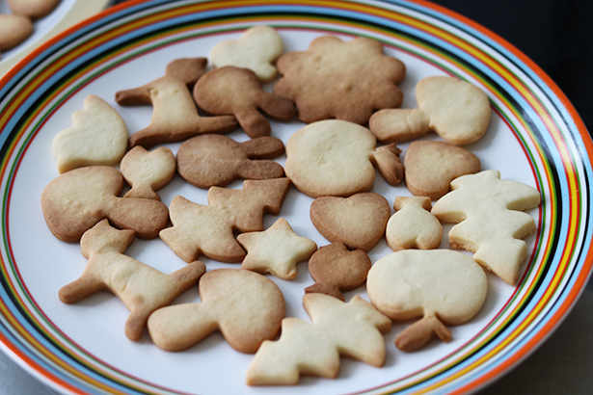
Operator: What is the real-world size of the flower-shaped cookie at [340, 79] at its longest, in millimetres? Roughly is fine.
Robot: Approximately 65 mm.
Operator: Looking at the picture, what's the actual width of the star-shaped cookie at [276, 250], in millimetres? Roughly is fine.
Robot: About 32 mm, judging by the image.
Operator: What depth does the camera see the pale white cookie at [320, 341] at, in millimetres? Roughly is fine.
Robot: The pale white cookie at [320, 341] sits about 413 mm away.
Operator: Quick check: how far is the flower-shaped cookie at [340, 79] from the pale white cookie at [320, 341], in millimetres? Roughly is fine.
Robot: Estimated: 164 mm.
Operator: Estimate the actual length of the heart-shaped cookie at [352, 219]. Answer in millimetres. Roughly is fine.
Robot: Roughly 35 mm.
